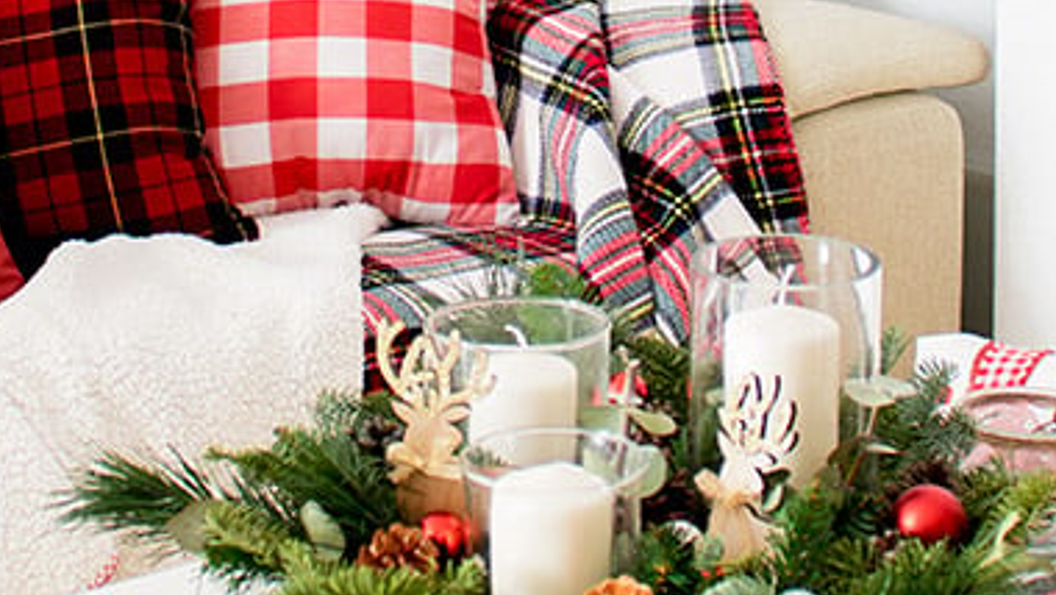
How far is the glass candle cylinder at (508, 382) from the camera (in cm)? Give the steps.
Edge pixels: (427, 326), (611, 326)
Real size ~ 9.6 cm
Size in pixels = 611 - 427 = 184 px
Focal length ~ 2790 px
Distance = focal length * real size / size in pixels = 2790 * 9.6 / 184 = 145.6 cm
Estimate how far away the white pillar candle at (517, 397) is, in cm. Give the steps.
Edge pixels: (470, 401), (579, 401)
Real size ~ 5.6 cm
Size in pixels = 579 - 470 = 109 px
Distance = focal length * real size / size in pixels = 2790 * 5.6 / 109 = 143.3 cm
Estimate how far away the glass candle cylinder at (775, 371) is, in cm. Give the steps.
Edge pixels: (770, 234), (770, 508)
Real size ~ 14.4 cm
Size in pixels = 508 - 234 = 274 px
Distance = focal length * real size / size in pixels = 2790 * 14.4 / 274 = 146.6 cm
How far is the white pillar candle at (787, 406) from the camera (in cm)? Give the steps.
Edge pixels: (785, 303), (775, 479)
Real size ~ 9.1 cm
Size in pixels = sqrt((785 - 775)**2 + (479 - 303)**2) = 176 px
Distance = focal length * real size / size in pixels = 2790 * 9.1 / 176 = 144.3 cm
